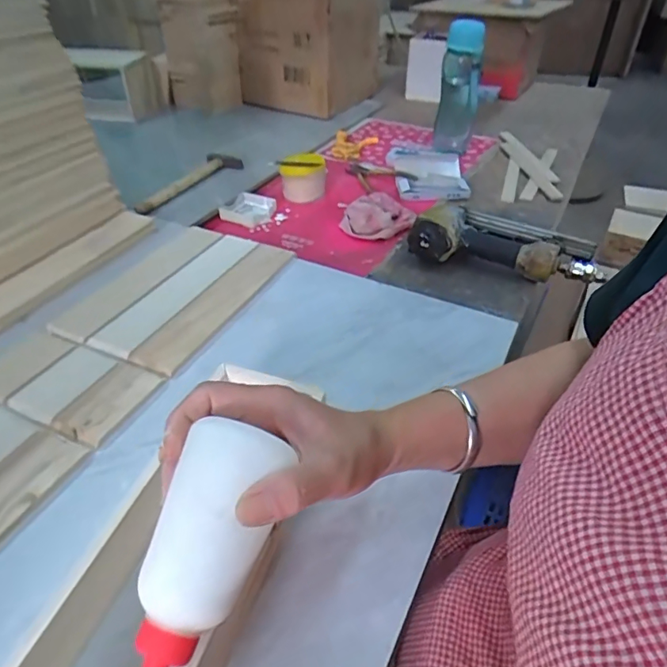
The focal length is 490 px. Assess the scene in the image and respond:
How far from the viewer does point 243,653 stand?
31.7cm

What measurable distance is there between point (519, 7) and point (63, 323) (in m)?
1.348

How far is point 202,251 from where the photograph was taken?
27.18 inches

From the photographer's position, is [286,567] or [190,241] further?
[190,241]

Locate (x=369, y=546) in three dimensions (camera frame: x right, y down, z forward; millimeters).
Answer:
(28, 163, 376)

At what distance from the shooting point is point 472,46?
893 mm

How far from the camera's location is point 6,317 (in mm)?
561

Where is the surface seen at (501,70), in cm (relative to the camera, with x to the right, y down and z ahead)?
(45.1, -70.9, 131.9)

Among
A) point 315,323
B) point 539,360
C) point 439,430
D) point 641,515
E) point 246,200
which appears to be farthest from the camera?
point 246,200

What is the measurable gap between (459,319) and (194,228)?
428mm

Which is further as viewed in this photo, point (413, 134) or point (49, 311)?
point (413, 134)

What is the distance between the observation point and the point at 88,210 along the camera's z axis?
70.9 cm

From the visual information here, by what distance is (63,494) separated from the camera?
1.327 feet

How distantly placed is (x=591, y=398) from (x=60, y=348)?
52.6 centimetres

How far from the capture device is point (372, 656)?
319mm

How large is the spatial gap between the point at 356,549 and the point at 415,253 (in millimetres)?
438

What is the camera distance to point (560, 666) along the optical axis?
0.579ft

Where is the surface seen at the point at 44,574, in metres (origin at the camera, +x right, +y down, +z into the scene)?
(-0.209, 0.175, 0.355)

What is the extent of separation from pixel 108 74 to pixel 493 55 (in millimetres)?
989

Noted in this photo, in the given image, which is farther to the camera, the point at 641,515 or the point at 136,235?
the point at 136,235

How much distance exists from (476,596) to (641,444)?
0.634ft

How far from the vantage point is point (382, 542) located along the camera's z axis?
379mm

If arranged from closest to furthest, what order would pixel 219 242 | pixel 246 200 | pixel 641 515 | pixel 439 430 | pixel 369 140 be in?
pixel 641 515 < pixel 439 430 < pixel 219 242 < pixel 246 200 < pixel 369 140
